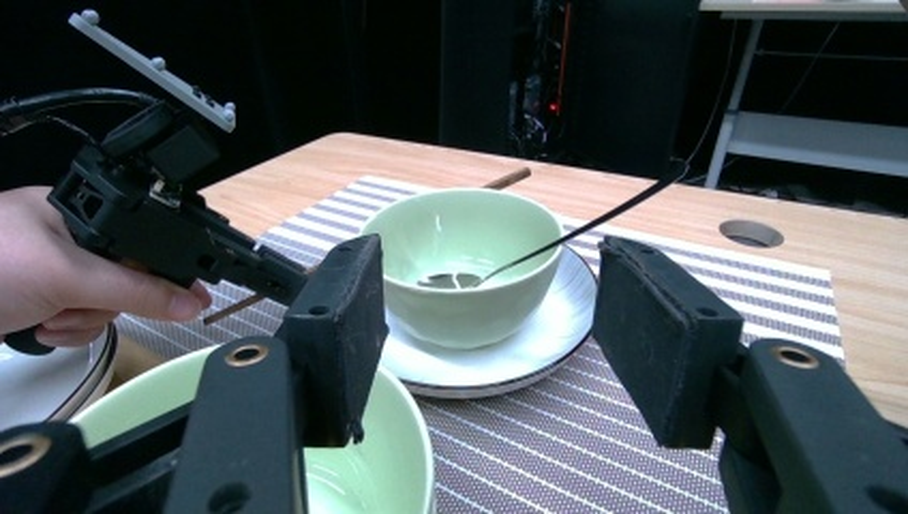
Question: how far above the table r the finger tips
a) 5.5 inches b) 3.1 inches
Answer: a

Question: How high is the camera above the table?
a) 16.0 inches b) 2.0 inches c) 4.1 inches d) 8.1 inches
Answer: d

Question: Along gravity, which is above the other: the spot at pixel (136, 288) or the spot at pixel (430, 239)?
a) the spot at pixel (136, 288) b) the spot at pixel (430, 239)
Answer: a

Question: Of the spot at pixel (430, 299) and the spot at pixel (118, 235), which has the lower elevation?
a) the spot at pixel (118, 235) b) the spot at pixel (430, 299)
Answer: b

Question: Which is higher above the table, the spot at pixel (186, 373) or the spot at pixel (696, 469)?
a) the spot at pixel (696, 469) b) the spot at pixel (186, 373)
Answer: b

